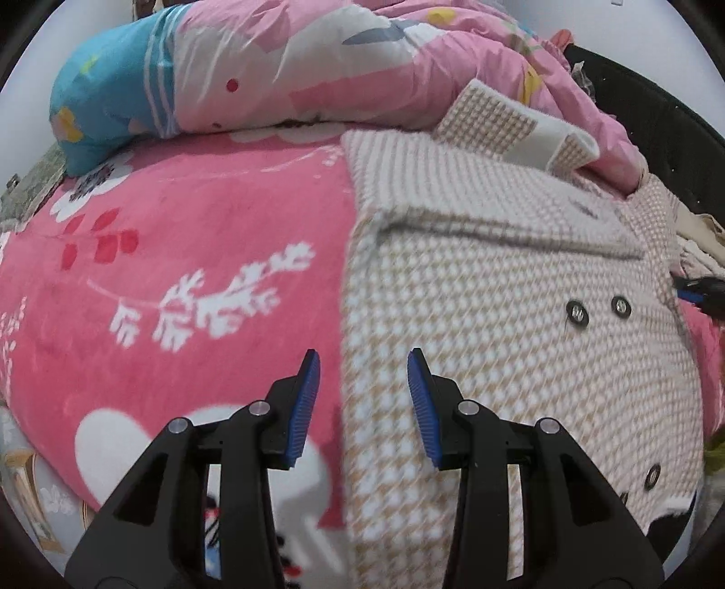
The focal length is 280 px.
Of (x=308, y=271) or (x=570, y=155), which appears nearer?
(x=308, y=271)

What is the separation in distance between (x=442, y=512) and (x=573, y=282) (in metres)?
0.215

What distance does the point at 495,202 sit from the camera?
0.812ft

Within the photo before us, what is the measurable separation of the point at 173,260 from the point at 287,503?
211 mm

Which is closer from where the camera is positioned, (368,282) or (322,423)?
(322,423)

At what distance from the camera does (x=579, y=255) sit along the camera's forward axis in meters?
0.225

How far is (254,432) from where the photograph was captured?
0.063 meters

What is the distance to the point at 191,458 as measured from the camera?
0.174ft

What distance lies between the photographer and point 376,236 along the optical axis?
207 millimetres

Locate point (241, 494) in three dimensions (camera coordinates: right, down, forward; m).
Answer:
(-0.026, 0.044, 0.044)

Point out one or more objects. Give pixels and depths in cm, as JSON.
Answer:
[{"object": "pink fleece blanket", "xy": [190, 253], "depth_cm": 20.8}, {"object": "crumpled pink quilt", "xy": [317, 68], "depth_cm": 28.0}]

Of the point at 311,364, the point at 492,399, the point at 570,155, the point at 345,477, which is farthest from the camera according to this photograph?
the point at 570,155

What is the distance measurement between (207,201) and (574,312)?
364mm

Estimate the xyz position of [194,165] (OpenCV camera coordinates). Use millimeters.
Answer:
(-244, -179, 317)

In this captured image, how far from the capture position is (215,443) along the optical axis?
0.199ft

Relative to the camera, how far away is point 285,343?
16.9 cm

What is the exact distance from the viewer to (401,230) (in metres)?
0.218

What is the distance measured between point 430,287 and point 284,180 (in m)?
0.198
